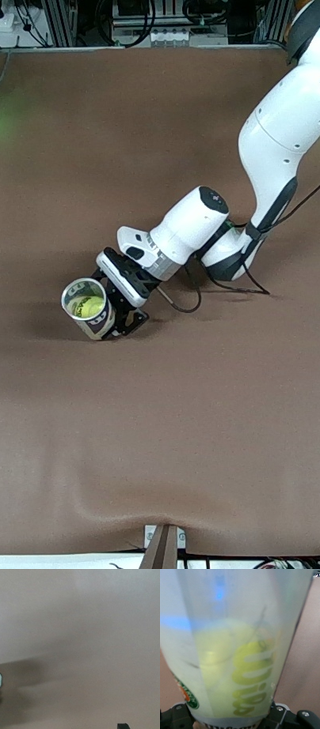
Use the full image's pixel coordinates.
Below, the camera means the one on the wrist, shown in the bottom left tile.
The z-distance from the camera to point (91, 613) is 50 cm.
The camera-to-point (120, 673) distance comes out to 54 cm.
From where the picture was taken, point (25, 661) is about 56 cm away.
